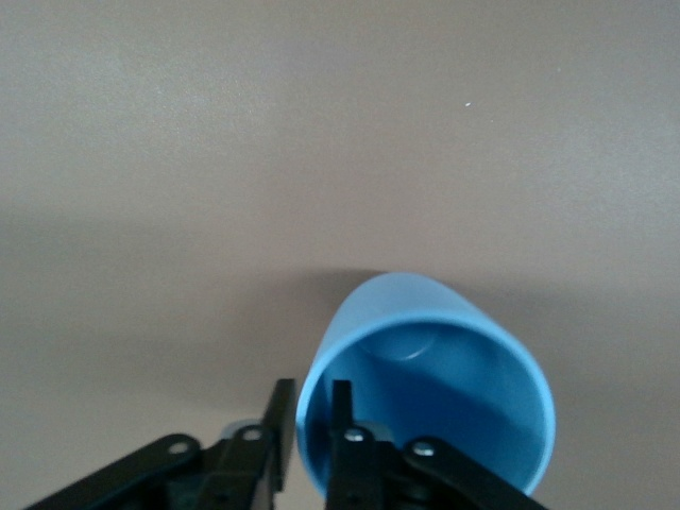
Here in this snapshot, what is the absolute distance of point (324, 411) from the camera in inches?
5.68

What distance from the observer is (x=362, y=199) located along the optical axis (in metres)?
0.22

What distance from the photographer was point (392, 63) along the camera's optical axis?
20.6 cm

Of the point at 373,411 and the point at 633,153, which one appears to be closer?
the point at 373,411

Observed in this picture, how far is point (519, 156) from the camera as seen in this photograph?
21.3 centimetres

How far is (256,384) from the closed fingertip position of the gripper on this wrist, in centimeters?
7.9

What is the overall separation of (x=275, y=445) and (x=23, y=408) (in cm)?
19.9

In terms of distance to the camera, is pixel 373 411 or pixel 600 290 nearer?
pixel 373 411

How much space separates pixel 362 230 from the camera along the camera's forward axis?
219 millimetres

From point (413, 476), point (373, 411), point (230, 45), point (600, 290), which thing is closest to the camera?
point (413, 476)

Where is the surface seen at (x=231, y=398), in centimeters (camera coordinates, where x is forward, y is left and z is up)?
(23.4, 6.4, -8.1)

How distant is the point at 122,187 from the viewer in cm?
21.5

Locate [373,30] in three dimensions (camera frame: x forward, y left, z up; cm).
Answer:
(20.3, -1.5, 11.3)

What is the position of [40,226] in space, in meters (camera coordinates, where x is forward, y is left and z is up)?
(0.218, 0.162, 0.016)

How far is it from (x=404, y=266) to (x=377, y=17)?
126 mm

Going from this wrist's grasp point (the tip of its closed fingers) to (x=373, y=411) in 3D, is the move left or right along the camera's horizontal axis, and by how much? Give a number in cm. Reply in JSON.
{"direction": "right", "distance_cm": 2.4}

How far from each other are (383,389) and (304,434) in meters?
0.08

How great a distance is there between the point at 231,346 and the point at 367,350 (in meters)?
0.08

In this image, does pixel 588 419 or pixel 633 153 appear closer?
pixel 633 153

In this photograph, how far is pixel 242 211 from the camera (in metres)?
0.22

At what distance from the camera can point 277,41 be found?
0.669 feet

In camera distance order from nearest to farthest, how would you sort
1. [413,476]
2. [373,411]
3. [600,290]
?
[413,476] < [373,411] < [600,290]

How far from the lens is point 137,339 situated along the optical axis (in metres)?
0.23

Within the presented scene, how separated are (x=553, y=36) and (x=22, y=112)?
272mm

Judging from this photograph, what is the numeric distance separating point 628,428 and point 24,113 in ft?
1.23

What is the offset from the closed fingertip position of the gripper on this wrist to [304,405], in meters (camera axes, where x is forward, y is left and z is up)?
(-0.043, 0.000, 0.016)

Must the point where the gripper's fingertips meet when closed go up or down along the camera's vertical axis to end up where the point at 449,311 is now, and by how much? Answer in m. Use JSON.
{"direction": "up", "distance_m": 0.041}
